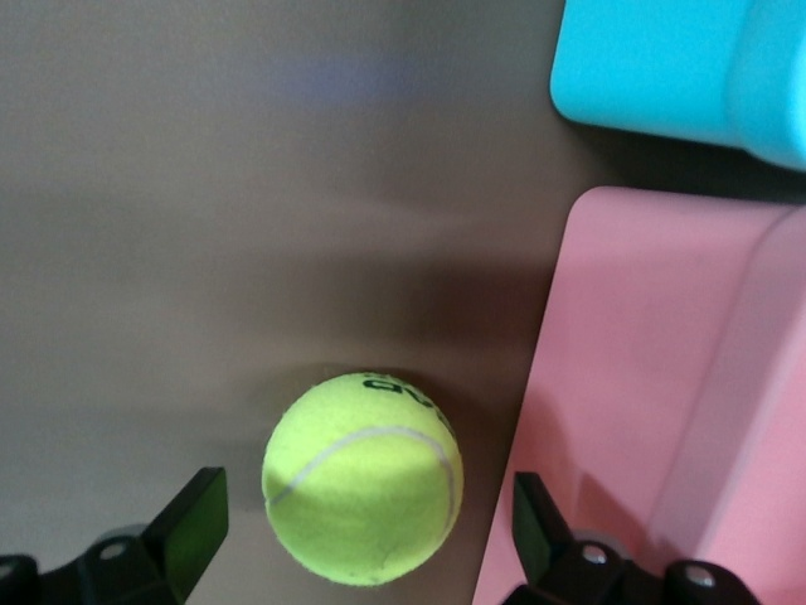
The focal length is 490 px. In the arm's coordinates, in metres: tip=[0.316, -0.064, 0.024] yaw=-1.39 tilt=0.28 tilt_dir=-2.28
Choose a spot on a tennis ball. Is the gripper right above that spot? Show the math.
Tennis ball: at (365, 479)
Where the gripper would land: (374, 482)
Gap right in the picture ≈ -0.005 m
Gap up in the picture ≈ 0.019 m
Picture right, in the arm's axes = (cos(yaw), sin(yaw)) = (cos(-1.39), sin(-1.39)) = (0.180, -0.984)
Picture up, in the arm's axes = (-sin(yaw), cos(yaw)) = (0.984, 0.180)
Move = gap right × picture right + gap up × picture up = -0.005 × (0.180, -0.984) + 0.019 × (0.984, 0.180) = (0.018, 0.008) m
Goal = tip + move = (0.316, -0.064) + (0.018, 0.008) = (0.334, -0.056) m
Distance to move = √(0.018² + 0.008²) = 0.01970 m
Lined up (within 0.02 m)? 0.01970 < 0.02, so yes
